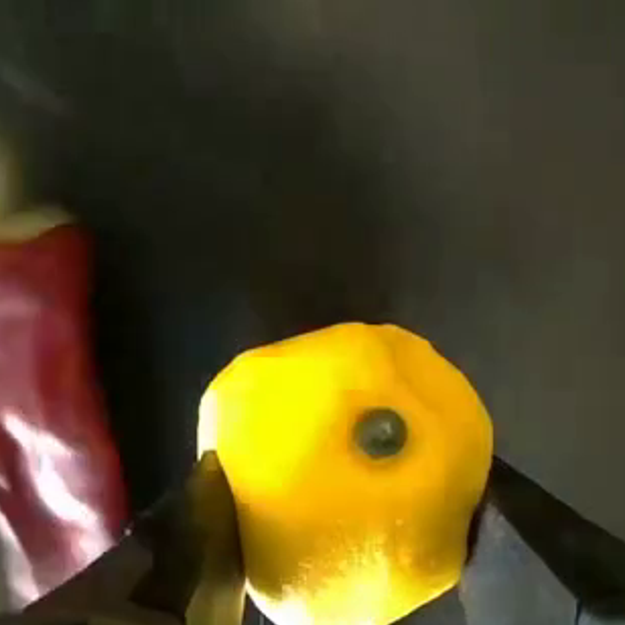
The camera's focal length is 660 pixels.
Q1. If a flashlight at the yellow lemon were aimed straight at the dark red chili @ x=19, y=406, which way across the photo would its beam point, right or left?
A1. left

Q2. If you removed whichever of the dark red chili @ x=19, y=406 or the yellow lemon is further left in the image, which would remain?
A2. the yellow lemon

